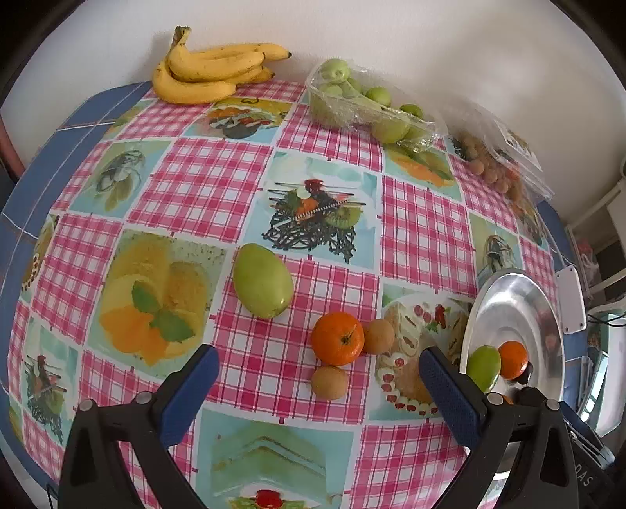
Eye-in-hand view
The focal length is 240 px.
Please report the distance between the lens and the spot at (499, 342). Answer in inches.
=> 8.2in
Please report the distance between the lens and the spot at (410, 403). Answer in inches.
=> 6.7in
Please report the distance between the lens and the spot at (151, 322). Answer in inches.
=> 6.1in
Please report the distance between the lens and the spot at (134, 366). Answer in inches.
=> 5.5in
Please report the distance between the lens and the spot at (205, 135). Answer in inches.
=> 9.1in
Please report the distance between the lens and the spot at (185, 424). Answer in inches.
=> 2.6in
